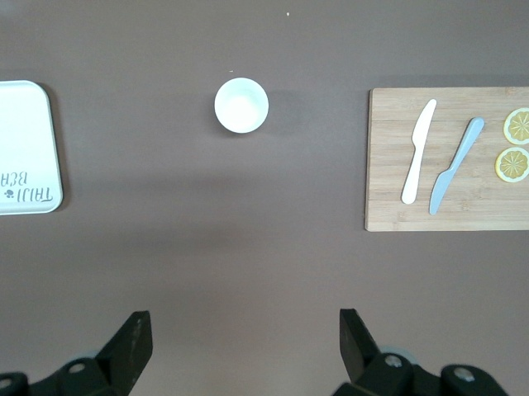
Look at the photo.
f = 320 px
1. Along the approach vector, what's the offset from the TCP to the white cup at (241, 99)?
approx. 361 millimeters
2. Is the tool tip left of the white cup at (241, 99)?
no
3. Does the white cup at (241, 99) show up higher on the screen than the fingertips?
yes
